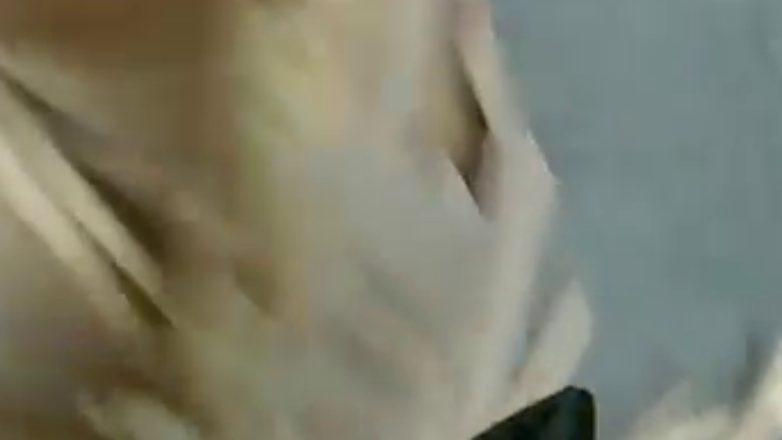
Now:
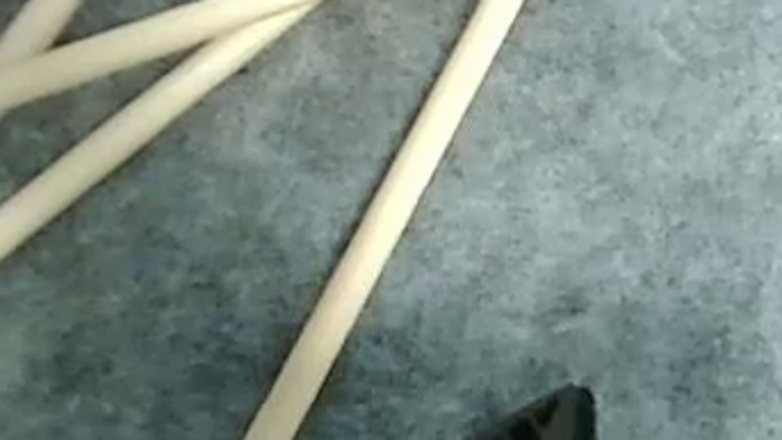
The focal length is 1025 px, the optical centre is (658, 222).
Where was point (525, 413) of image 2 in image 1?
on the gripper
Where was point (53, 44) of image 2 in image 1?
out of view
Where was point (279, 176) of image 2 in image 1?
out of view
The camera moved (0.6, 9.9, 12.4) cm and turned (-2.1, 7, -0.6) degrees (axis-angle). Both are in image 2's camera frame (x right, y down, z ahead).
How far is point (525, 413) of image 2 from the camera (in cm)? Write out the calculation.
In image 1: it moves with the camera, so can't triangulate
Depth by eye ≈ 11.9 cm
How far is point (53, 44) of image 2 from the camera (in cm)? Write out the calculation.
In image 1: out of view, so can't triangulate
Depth by eye ≈ 15.9 cm
